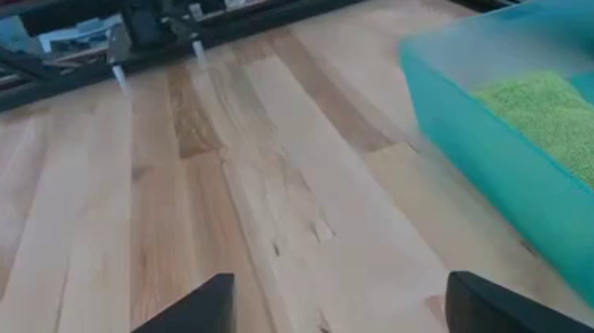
The z-distance from the camera to pixel x=520, y=192 is 275 millimeters.
Seen from the camera, pixel x=159, y=48 lies at a depth of 686 millimeters.
The camera is separated from pixel x=273, y=286 by 292 millimeters.
The distance of pixel x=189, y=206 from pixel x=497, y=38 is about 264 millimeters.
Measured from the camera, pixel x=189, y=206 is 381 millimeters away.
From the lens, pixel x=412, y=21 is about 616 millimeters away.
